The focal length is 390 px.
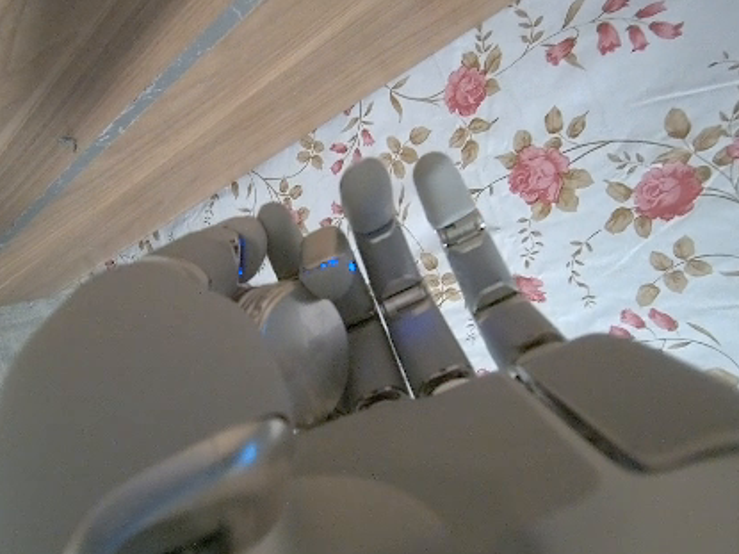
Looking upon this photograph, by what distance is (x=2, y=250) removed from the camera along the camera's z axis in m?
0.464

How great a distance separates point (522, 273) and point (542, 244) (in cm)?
3.3

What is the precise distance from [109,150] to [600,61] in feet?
1.579

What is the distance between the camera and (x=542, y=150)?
17.94 inches

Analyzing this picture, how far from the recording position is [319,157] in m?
0.537

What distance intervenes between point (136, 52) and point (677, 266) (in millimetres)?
494

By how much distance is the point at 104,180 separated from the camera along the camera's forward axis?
40.9 cm

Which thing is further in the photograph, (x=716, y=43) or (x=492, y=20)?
(x=492, y=20)

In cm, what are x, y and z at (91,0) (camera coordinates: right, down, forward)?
(-15.8, -14.4, 21.1)

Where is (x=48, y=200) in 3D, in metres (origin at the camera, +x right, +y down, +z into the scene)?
(-0.361, -0.081, 0.397)

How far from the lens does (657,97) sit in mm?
421

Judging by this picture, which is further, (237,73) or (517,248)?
(517,248)

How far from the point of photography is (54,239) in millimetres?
501

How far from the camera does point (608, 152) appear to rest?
0.436 m

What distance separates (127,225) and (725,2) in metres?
0.703

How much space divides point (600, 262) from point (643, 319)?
0.063 m

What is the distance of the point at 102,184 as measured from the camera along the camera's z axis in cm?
41.5

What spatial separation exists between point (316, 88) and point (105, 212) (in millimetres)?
324

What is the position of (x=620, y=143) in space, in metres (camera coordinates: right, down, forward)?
(0.232, -0.115, 0.433)

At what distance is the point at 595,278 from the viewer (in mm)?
449

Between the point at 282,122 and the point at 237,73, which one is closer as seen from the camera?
the point at 237,73
